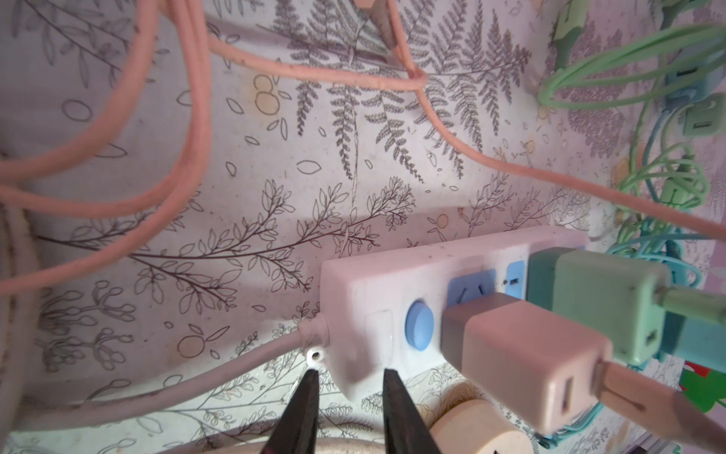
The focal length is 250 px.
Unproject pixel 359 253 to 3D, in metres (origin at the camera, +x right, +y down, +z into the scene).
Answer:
(0.003, 0.007, 0.127)

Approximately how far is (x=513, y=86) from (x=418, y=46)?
76 mm

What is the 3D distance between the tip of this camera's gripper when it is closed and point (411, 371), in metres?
0.035

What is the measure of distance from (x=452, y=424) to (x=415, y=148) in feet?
0.540

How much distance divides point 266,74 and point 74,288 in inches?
3.71

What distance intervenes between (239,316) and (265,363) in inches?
0.84

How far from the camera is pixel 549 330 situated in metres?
0.092

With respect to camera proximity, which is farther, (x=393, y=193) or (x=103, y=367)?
(x=393, y=193)

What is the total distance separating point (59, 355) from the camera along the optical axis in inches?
3.26

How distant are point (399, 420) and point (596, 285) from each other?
11.0cm

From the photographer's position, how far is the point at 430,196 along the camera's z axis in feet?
0.464

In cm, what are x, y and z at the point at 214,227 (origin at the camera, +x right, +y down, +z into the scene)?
(-5.3, -0.4, 9.7)

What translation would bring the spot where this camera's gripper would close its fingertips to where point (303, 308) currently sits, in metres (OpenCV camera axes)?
(-0.022, -0.020, 0.024)

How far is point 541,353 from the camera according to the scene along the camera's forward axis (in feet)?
0.266

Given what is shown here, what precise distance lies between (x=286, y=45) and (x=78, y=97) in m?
0.068

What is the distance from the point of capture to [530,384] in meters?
0.081

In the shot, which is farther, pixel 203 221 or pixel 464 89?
pixel 464 89

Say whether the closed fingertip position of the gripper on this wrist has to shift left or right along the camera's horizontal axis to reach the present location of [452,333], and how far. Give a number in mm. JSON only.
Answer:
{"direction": "right", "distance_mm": 45}

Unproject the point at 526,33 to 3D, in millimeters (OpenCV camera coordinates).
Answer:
(107, -117, 155)

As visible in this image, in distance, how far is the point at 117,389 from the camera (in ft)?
0.299

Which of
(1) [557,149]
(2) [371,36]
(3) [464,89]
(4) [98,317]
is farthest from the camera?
(1) [557,149]

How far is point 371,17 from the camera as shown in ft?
0.364

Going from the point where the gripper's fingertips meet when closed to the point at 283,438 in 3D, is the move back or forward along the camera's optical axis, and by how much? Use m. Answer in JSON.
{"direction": "back", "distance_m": 0.031}

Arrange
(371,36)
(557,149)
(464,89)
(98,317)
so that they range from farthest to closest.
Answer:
(557,149) → (464,89) → (371,36) → (98,317)

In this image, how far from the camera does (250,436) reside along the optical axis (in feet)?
0.381

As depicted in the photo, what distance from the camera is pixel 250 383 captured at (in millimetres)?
113
